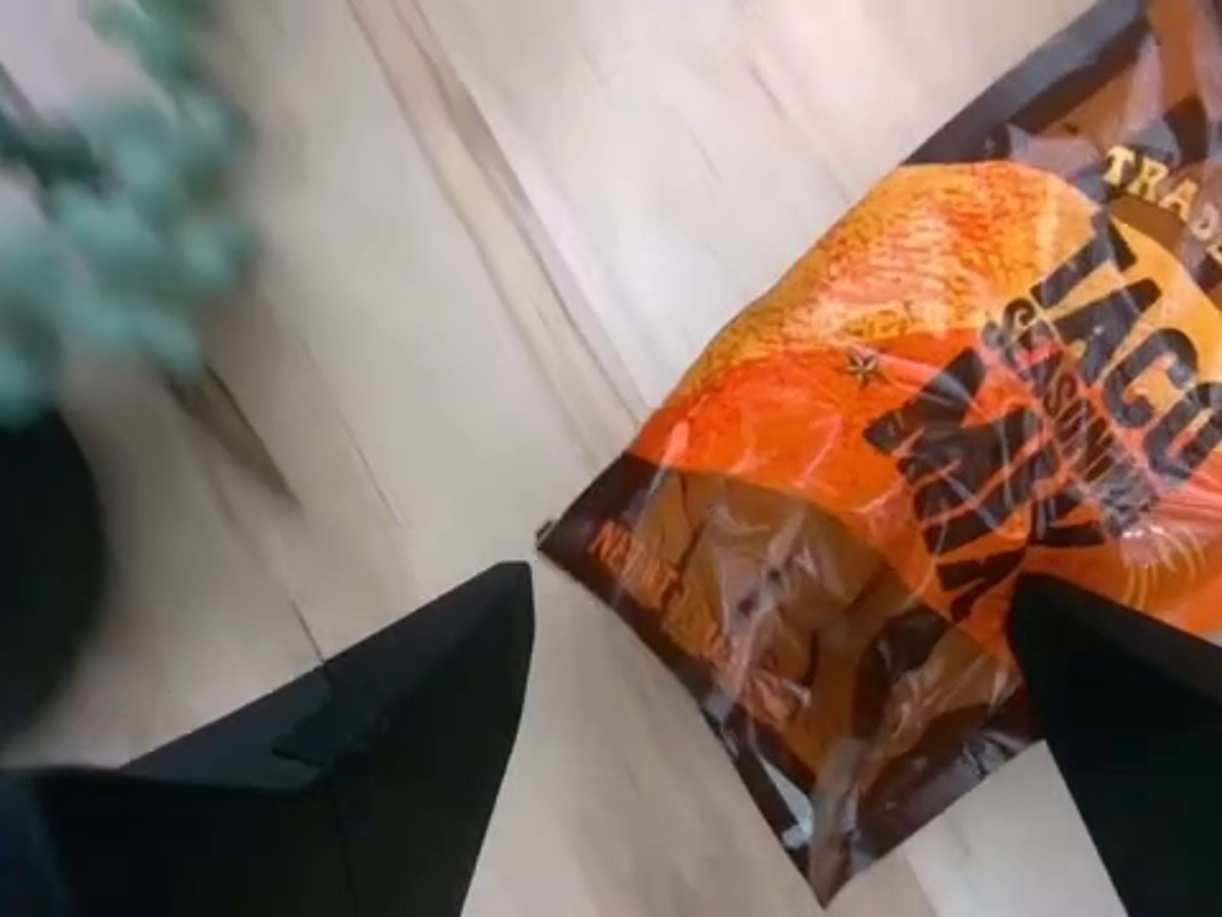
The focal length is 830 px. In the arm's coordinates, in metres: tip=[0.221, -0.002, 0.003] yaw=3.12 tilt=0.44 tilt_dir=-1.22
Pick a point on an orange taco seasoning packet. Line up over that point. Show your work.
Orange taco seasoning packet: at (1034, 436)
Going straight down, the gripper lands at: (783, 604)
Offset right in the picture ~ 0.032 m
Offset up in the picture ~ 0.022 m
Picture right, in the arm's axes = (cos(yaw), sin(yaw)) = (cos(3.12), sin(3.12)) = (-1.000, 0.022)
Picture up, in the arm's axes = (-sin(yaw), cos(yaw)) = (-0.022, -1.000)
Move = offset right * picture right + offset up * picture up = 0.032 * (-1.000, 0.022) + 0.022 * (-0.022, -1.000) = (-0.032, -0.021) m
Goal = tip + move = (0.221, -0.002) + (-0.032, -0.021) = (0.189, -0.023) m
Distance to move = sqrt((-0.032)**2 + (-0.021)**2) = 0.038 m
Lined up to begin with (within 0.02 m)? 0.038 >= 0.02, so no
